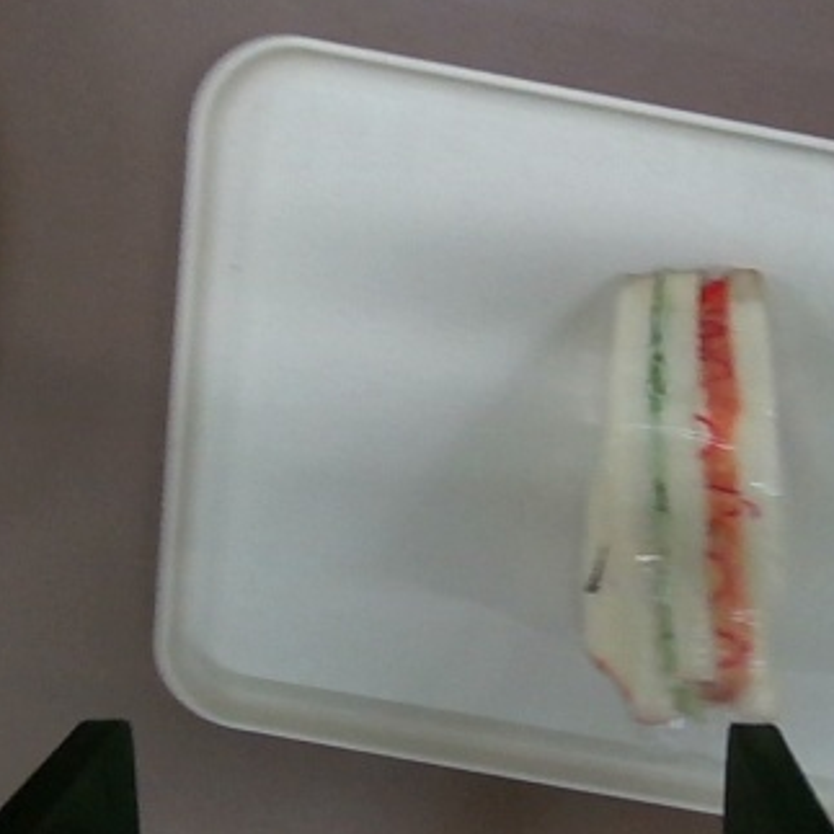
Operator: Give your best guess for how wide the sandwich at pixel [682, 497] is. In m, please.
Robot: 0.057 meters
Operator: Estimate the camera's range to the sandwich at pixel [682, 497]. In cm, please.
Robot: 30.1 centimeters
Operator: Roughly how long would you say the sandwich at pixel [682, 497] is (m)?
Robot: 0.143 meters
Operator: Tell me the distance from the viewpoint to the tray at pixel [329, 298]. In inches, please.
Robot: 13.8 inches
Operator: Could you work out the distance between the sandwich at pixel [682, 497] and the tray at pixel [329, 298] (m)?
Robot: 0.142 meters
